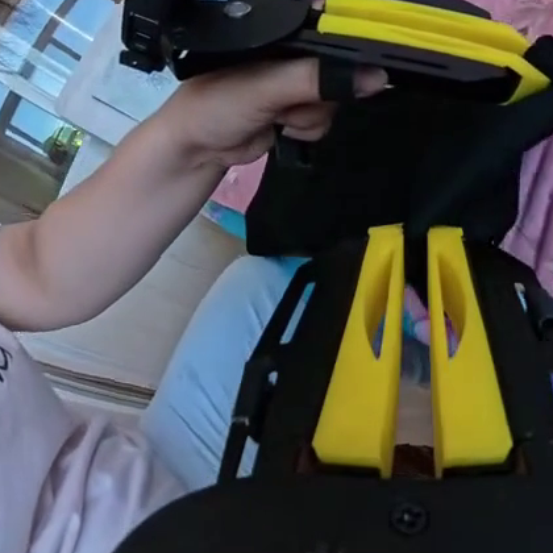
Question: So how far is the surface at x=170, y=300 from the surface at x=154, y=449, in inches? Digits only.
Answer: 58

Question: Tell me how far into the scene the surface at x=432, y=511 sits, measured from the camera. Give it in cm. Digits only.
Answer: 5

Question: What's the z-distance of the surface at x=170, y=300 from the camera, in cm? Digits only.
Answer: 186

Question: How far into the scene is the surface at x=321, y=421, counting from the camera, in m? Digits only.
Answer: 0.07

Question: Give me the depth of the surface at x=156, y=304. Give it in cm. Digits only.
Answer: 185

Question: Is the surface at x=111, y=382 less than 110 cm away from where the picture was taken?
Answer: no

